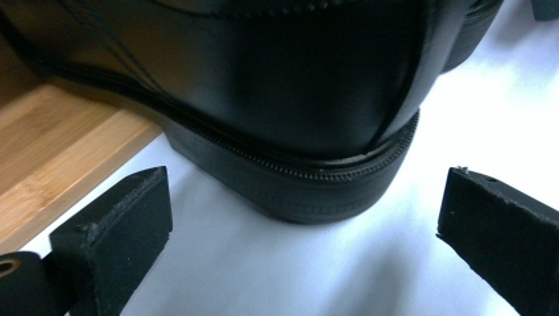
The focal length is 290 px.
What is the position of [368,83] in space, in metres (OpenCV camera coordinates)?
(0.022, -0.019, 0.072)

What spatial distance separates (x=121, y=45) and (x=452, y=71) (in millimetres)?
170

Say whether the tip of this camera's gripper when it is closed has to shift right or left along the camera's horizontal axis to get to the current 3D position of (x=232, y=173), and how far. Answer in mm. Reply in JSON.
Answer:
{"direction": "left", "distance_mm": 28}

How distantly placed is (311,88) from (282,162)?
32 millimetres

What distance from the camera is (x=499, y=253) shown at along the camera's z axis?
65 millimetres

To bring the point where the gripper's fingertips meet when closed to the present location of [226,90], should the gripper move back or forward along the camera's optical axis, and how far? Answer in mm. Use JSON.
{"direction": "back", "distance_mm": 25}

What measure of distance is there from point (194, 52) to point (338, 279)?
9.6cm

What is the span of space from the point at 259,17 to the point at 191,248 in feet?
0.306

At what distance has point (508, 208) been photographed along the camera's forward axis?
2.47 inches

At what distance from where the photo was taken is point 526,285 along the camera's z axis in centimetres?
5.9

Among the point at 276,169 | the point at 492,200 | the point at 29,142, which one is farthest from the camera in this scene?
the point at 29,142

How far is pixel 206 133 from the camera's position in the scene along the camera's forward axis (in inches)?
4.27

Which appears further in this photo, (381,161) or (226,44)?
(381,161)

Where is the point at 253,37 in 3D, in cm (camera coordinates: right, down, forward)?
(-0.6, -2.9, 6.9)

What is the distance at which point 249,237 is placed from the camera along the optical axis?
0.394 ft

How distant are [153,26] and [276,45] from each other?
0.042 m

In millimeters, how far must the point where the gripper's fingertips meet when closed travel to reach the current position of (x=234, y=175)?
28

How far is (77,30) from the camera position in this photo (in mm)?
110

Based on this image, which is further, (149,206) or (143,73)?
(143,73)

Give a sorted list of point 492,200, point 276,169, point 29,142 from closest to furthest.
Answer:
point 492,200 → point 276,169 → point 29,142

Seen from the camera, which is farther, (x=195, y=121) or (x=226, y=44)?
(x=195, y=121)

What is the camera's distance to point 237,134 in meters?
0.104

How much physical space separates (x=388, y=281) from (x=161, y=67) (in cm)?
11.5

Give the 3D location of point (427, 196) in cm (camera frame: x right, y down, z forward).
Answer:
(6.7, 1.7, 12.8)

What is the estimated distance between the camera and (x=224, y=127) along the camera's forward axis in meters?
0.105

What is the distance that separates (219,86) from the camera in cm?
8.9

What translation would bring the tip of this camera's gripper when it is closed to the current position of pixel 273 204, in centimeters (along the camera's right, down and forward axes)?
(-1.2, 1.1, 0.2)
